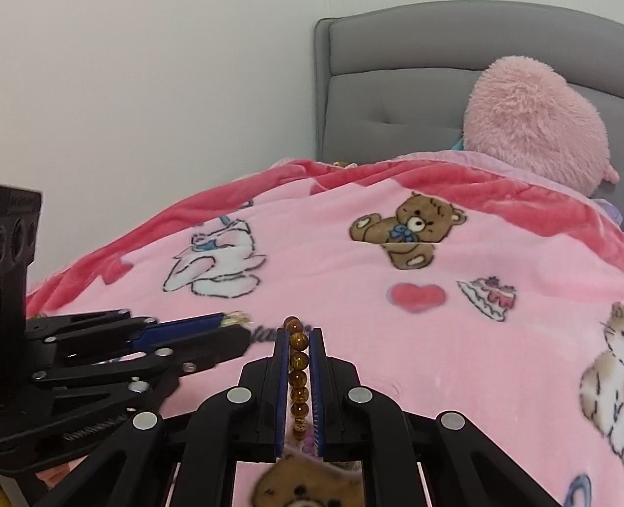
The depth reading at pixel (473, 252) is 47 centimeters.
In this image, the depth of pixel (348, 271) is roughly 48 centimeters.
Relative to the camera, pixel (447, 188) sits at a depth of 58 centimeters.
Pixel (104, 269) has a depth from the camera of 57 centimeters.
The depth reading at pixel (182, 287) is 48 centimeters.
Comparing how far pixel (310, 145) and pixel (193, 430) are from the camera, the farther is pixel (310, 145).
